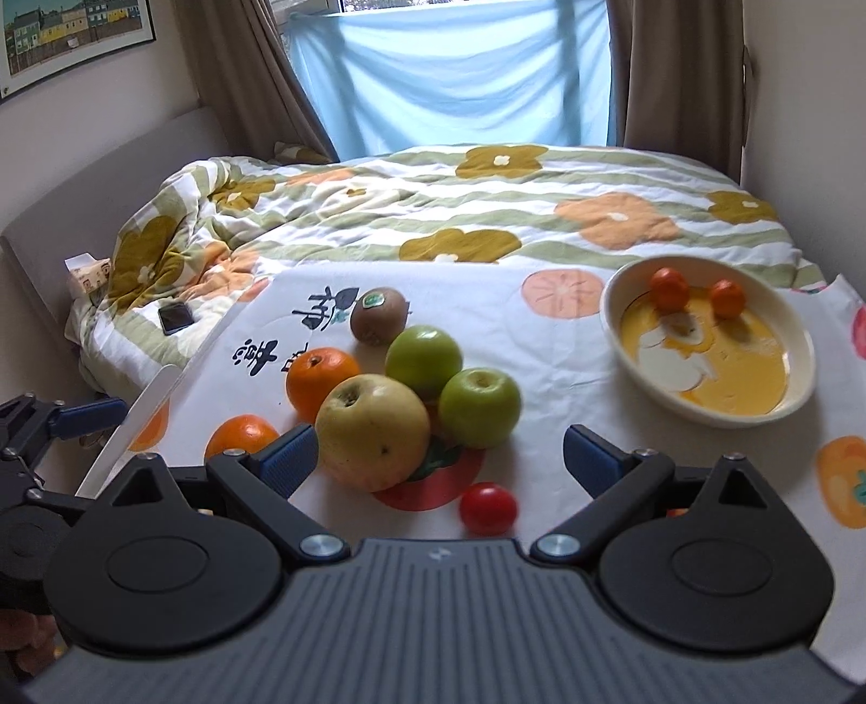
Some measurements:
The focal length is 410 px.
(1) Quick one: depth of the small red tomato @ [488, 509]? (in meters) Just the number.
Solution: 0.203
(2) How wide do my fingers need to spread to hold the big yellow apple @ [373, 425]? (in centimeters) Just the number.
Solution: 6.9
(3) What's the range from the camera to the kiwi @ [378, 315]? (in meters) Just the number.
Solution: 0.328
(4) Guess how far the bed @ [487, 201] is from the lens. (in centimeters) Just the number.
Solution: 94.6
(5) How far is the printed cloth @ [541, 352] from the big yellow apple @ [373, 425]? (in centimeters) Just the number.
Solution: 15.8
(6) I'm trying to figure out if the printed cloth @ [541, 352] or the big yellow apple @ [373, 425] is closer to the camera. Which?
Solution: big yellow apple
